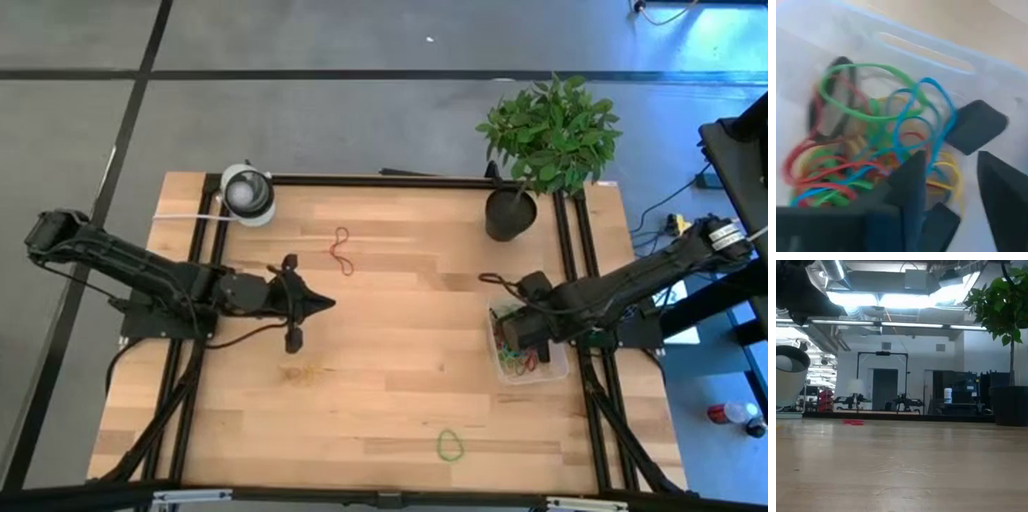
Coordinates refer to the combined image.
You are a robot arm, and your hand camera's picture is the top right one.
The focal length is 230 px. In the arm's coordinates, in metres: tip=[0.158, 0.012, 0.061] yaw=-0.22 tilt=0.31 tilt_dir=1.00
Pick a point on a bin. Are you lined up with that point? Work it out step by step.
Bin: pixel (1015, 98)
Spot straight below the gripper: (935, 142)
Gap right in the picture: about 0.068 m
Gap up in the picture: about 0.035 m
Picture right, in the arm's axes = (cos(yaw), sin(yaw)) = (cos(-0.22), sin(-0.22)) = (0.976, -0.218)
Picture up, in the arm's axes = (-sin(yaw), cos(yaw)) = (0.218, 0.976)
Move = gap right * picture right + gap up * picture up = 0.068 * (0.976, -0.218) + 0.035 * (0.218, 0.976) = (0.074, 0.019) m
Target = tip + move = (0.158, 0.012) + (0.074, 0.019) = (0.232, 0.031) m
Length of the move = sqrt(0.074^2 + 0.019^2) = 0.076 m
Lined up (within 0.02 m)? 0.076 >= 0.02, so no
